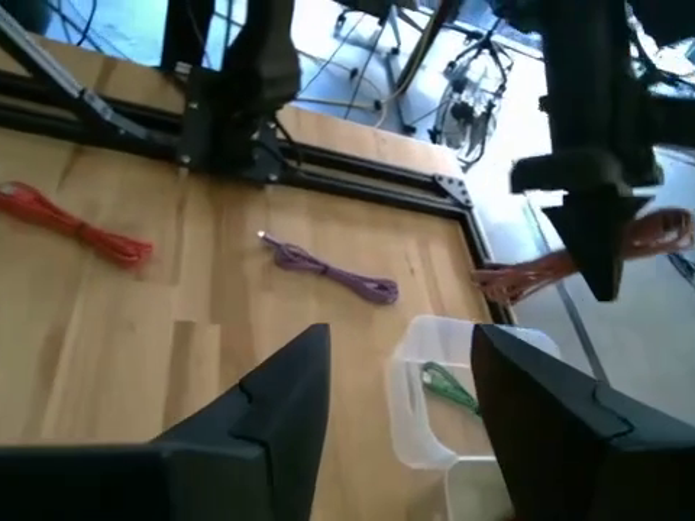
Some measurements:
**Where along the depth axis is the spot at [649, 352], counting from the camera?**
Approx. 2.18 metres.

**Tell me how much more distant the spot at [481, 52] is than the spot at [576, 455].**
Approx. 3.11 metres.

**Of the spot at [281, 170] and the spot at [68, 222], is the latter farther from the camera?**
No.

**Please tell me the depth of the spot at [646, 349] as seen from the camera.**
Approx. 2.18 metres.

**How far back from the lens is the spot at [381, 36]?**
Approx. 3.11 metres.

